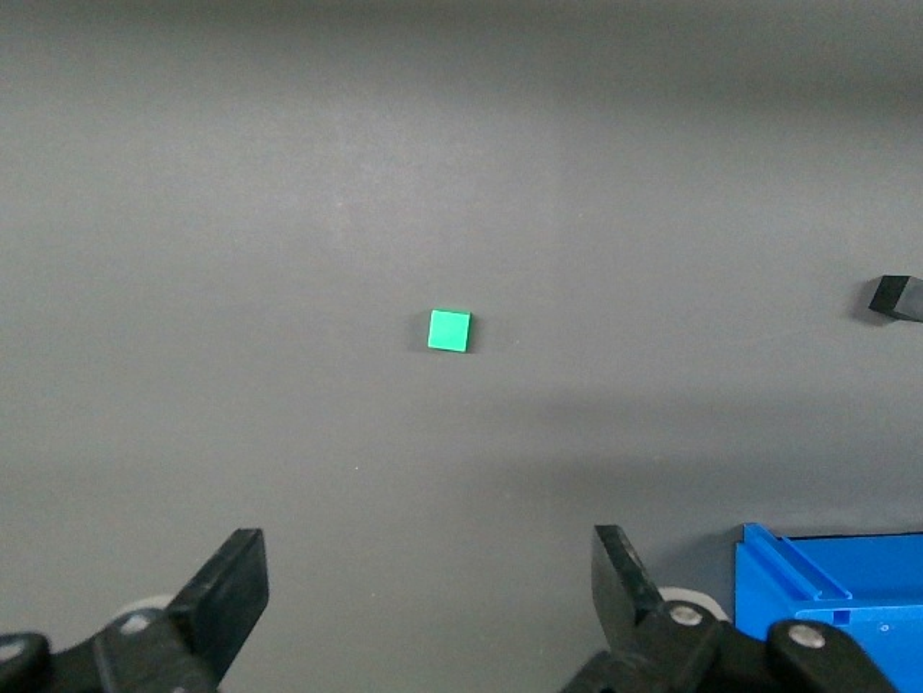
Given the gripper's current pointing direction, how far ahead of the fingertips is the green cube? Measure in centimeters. 37.0 cm forward.
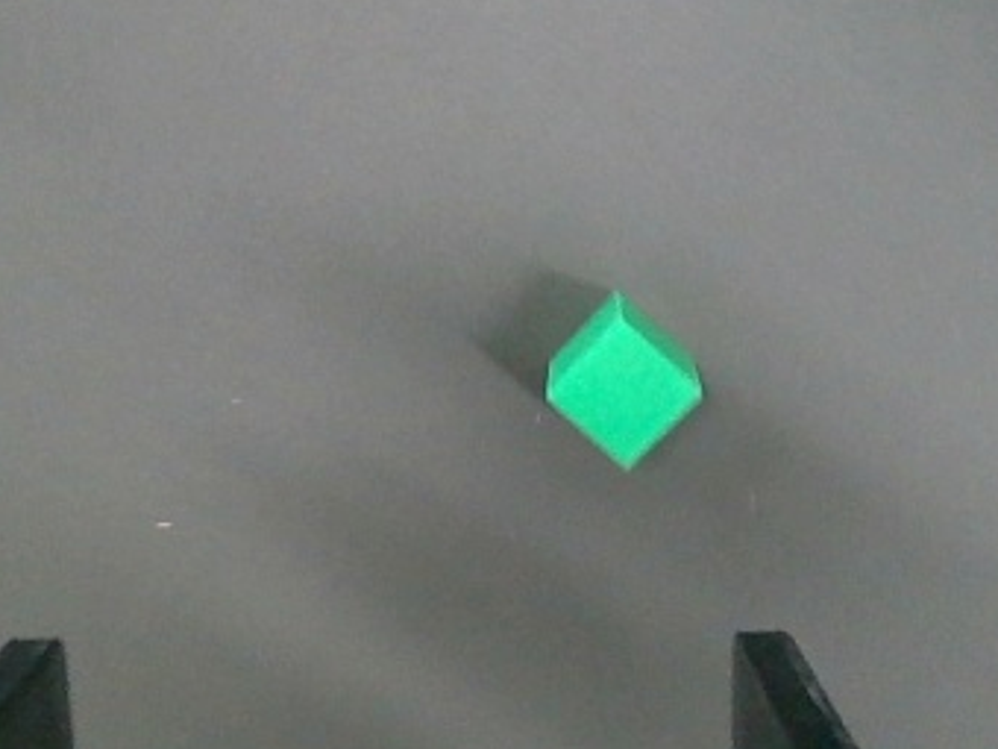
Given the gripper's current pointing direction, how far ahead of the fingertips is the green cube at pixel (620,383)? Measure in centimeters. 19.5 cm forward.
